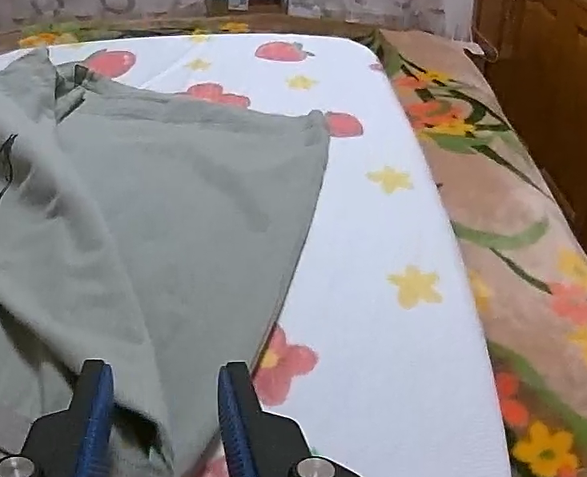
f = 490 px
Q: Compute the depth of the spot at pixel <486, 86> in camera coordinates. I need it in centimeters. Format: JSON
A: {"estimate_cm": 120.2}
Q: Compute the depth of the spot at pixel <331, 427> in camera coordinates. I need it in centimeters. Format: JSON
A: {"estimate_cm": 18.8}
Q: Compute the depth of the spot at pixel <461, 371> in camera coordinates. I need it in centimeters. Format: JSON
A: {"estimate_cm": 21.5}
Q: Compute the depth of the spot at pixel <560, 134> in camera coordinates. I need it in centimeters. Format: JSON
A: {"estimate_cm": 149.8}
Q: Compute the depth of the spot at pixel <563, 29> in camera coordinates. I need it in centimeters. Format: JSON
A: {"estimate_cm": 140.5}
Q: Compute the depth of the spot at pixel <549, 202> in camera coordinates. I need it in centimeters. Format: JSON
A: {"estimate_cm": 81.2}
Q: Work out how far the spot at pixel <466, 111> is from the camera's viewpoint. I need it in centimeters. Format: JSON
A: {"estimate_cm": 105.9}
